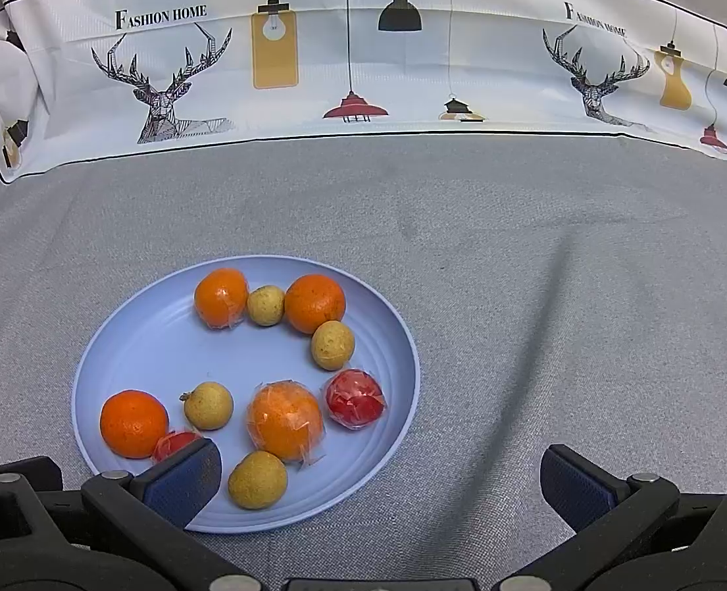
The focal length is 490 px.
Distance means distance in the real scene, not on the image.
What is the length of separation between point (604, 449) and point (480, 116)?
1.589 feet

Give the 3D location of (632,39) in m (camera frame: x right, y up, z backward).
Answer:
(0.407, 0.404, -0.605)

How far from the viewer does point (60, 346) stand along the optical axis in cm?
30.2

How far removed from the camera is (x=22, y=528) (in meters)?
0.066

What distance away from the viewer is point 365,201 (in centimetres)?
44.2

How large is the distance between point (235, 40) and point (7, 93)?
319mm

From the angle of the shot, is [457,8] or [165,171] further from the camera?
[457,8]

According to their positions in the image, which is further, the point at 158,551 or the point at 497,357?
the point at 497,357

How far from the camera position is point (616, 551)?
60 mm

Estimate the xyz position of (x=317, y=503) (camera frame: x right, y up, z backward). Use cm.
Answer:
(-2.2, -9.7, -21.7)

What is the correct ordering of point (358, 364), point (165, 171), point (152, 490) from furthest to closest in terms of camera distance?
point (165, 171)
point (358, 364)
point (152, 490)

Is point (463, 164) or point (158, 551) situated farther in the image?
point (463, 164)

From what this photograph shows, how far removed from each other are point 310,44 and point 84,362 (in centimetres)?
51.7

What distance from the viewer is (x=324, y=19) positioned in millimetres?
585

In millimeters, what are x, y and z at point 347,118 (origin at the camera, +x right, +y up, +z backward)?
(-21, 222, -593)

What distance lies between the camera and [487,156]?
20.66 inches

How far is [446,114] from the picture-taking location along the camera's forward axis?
60.9cm

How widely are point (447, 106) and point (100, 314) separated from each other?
0.500 metres

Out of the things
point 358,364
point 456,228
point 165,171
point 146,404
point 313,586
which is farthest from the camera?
point 165,171

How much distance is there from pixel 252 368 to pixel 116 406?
0.089 m

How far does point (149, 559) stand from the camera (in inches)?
2.39

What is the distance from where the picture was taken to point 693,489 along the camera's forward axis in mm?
221

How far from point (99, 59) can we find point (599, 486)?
0.709 meters
